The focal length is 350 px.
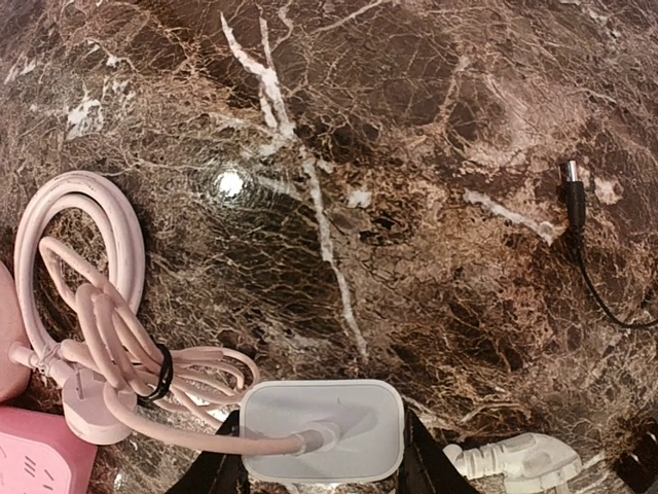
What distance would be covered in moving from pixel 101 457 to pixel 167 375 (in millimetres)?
132

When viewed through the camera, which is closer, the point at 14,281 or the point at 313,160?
the point at 313,160

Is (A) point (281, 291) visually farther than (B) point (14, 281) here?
No

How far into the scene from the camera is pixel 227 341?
0.461ft

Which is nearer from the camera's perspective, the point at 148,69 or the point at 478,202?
the point at 478,202

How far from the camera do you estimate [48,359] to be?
13.3 cm

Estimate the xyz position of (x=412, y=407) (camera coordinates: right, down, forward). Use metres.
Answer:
(0.037, 0.064, 0.128)

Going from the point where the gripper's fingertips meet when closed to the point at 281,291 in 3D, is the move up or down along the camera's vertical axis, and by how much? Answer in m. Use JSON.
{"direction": "up", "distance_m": 0.035}

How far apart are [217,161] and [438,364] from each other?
0.122 metres

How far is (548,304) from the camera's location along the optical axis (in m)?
0.120

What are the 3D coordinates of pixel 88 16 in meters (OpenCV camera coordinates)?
(-0.148, -0.147, 0.158)

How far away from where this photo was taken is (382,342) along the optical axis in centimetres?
13.0

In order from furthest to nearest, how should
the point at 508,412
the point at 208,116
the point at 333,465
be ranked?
1. the point at 208,116
2. the point at 508,412
3. the point at 333,465

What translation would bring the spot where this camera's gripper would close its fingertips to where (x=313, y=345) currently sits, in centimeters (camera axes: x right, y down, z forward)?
(-0.3, -1.4, 4.1)

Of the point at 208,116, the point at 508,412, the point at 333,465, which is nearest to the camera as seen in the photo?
the point at 333,465

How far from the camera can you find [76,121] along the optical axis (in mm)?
156

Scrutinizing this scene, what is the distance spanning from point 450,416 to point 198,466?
104 millimetres

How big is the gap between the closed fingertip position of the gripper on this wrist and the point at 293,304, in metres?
0.053

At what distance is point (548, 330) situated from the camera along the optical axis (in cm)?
12.0

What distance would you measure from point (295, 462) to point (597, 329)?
0.435ft

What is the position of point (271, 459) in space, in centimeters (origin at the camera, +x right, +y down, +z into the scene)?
(-1.2, 5.1, 7.4)

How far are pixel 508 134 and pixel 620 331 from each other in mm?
101

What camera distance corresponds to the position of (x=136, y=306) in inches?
5.48

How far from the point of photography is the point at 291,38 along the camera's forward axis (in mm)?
136

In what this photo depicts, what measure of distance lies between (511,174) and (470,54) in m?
0.054

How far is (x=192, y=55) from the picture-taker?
144 millimetres

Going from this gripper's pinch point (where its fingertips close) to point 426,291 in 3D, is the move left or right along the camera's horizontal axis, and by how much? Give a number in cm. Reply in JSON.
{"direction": "right", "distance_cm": 4.0}
